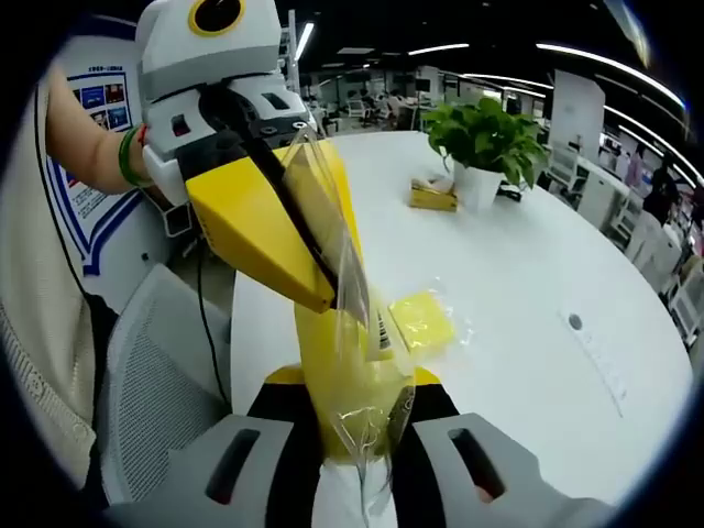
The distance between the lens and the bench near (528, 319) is 31.9 centimeters.
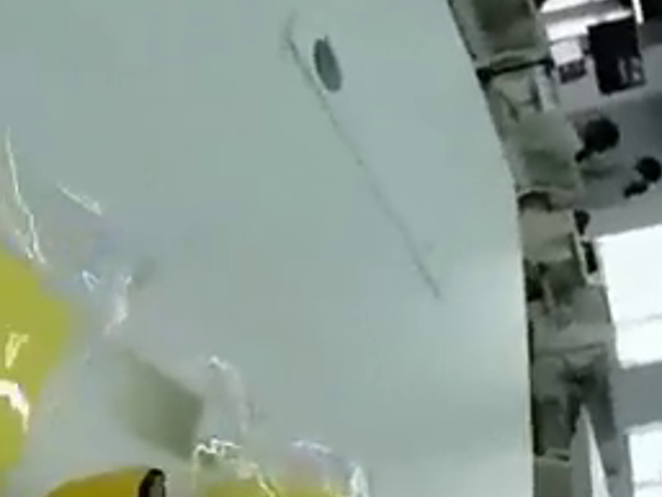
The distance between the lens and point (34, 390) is 11.1 centimeters.
